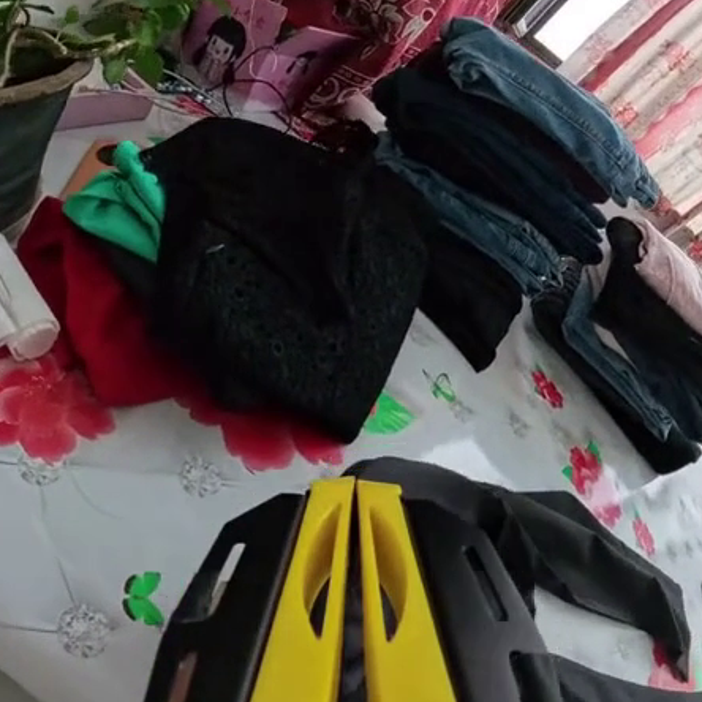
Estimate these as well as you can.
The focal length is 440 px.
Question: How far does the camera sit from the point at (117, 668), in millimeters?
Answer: 220 mm.

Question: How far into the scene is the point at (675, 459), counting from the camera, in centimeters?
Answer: 86.7 cm.

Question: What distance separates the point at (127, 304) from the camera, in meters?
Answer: 0.381 m.

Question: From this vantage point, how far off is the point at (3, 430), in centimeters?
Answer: 28.4 cm.

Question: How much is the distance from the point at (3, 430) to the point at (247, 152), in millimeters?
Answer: 351 mm.

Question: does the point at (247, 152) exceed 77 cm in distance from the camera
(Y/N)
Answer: N.

